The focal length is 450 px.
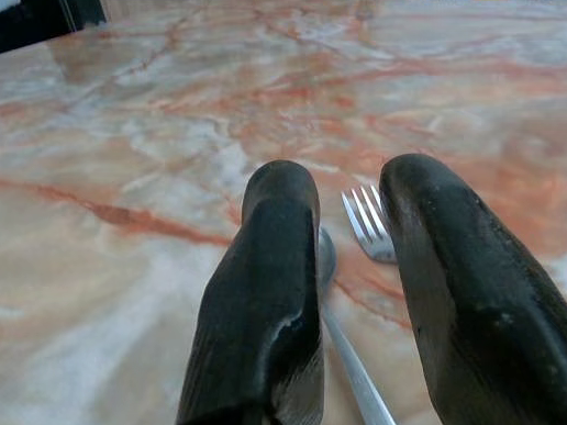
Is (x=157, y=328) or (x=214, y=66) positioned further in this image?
(x=214, y=66)

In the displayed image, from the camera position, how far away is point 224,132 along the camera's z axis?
0.380 metres

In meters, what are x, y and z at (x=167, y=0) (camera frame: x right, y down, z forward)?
(-0.328, -0.603, 1.247)

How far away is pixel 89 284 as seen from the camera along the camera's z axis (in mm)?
240

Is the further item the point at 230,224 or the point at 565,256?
the point at 230,224

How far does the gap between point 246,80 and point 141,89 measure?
0.392ft

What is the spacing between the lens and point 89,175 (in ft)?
1.118

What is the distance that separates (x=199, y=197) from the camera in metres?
0.298

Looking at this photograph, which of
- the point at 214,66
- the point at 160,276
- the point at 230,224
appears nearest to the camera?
the point at 160,276

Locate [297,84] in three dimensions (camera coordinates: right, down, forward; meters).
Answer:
(0.015, -0.137, 0.465)

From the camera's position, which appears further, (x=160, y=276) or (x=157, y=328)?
(x=160, y=276)

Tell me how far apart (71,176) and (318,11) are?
1.904 feet

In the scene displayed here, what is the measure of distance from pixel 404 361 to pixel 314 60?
42.4cm

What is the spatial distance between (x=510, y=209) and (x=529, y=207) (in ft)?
0.036

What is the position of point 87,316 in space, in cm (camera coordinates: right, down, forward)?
(-9.5, 5.0, 22.1)

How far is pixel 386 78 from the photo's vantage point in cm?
45.4

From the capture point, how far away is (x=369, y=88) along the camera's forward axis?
43.4cm

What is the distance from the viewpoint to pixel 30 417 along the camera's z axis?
180 mm

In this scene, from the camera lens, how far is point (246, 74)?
20.08 inches

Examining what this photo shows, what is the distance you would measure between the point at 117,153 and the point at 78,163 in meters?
0.030

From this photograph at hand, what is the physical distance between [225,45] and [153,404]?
55.1 cm

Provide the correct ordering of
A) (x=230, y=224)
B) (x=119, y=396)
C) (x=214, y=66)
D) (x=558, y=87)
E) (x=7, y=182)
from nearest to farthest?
(x=119, y=396) → (x=230, y=224) → (x=7, y=182) → (x=558, y=87) → (x=214, y=66)

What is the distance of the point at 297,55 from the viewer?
0.555m
